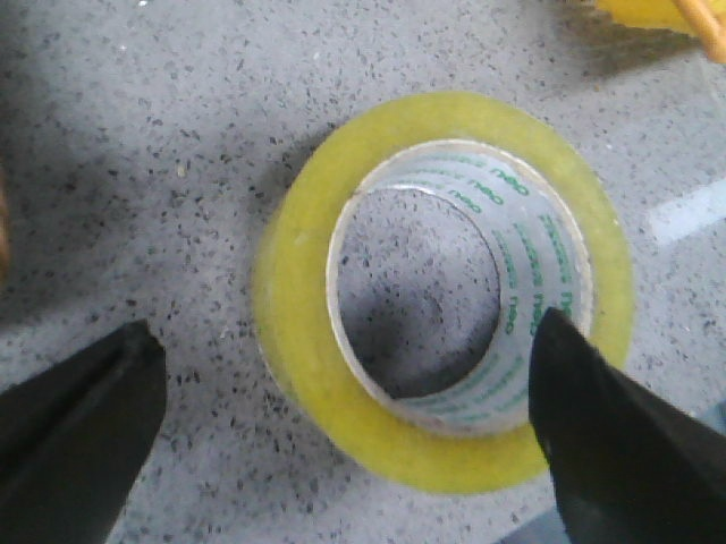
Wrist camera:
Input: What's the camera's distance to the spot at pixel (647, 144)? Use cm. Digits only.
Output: 24.3
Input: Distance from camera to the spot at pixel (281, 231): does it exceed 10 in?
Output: no
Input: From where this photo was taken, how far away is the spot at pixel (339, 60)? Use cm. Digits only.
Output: 20.7
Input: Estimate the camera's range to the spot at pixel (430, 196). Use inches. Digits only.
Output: 8.2
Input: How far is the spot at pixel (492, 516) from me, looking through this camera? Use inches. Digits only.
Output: 7.8
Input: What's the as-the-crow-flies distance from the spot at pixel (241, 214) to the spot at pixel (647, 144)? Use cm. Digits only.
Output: 17.6
